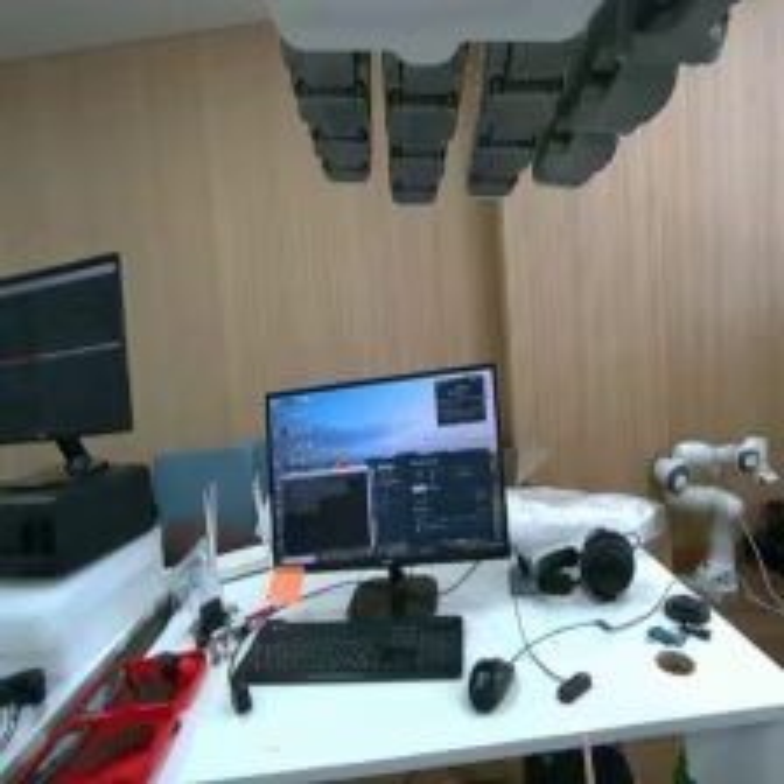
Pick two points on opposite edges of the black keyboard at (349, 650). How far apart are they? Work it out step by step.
Physical size: about 42.4 cm
Edges: (249, 653), (459, 648)
Size in pixels = sqrt((459 - 249)^2 + (653 - 648)^2) = 210 px
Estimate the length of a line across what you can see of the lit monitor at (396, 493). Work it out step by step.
Physical size: about 52.1 cm
Edges: (274, 502), (502, 487)
Size in pixels = sqrt((502 - 274)^2 + (502 - 487)^2) = 228 px
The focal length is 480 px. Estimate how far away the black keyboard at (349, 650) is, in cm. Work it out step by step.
Depth = focal length * physical size / size in pixels = 480 * 42.4 / 210 = 96.9 cm
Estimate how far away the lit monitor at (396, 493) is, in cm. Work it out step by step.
Depth = focal length * physical size / size in pixels = 480 * 52.1 / 228 = 109.7 cm
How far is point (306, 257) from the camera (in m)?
2.80
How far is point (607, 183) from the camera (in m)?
2.52
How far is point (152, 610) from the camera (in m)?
1.27
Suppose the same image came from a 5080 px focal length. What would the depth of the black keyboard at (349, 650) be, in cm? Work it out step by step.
Depth = focal length * physical size / size in pixels = 5080 * 42.4 / 210 = 1025.7 cm
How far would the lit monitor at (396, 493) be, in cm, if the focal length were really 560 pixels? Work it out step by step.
Depth = focal length * physical size / size in pixels = 560 * 52.1 / 228 = 128.0 cm
